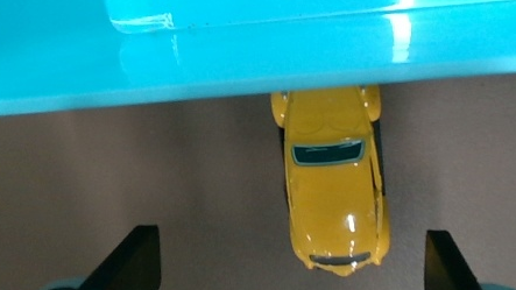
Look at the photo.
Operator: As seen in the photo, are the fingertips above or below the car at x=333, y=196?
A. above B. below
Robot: B.
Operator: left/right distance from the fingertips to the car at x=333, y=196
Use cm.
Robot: right by 1.5 centimetres
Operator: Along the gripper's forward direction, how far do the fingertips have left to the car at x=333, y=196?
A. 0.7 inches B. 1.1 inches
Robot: B.
